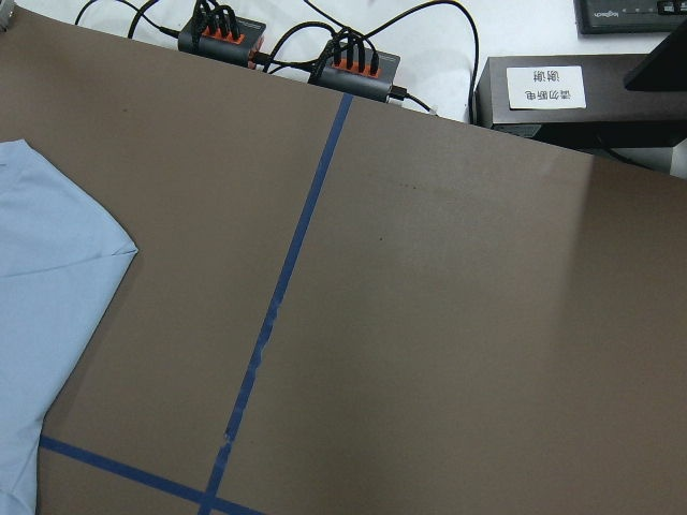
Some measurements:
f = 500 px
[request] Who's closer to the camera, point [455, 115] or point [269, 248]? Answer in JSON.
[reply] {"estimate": "point [269, 248]"}
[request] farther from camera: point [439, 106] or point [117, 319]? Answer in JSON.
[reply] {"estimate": "point [439, 106]"}
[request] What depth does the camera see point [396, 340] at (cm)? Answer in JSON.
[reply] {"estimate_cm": 44.8}
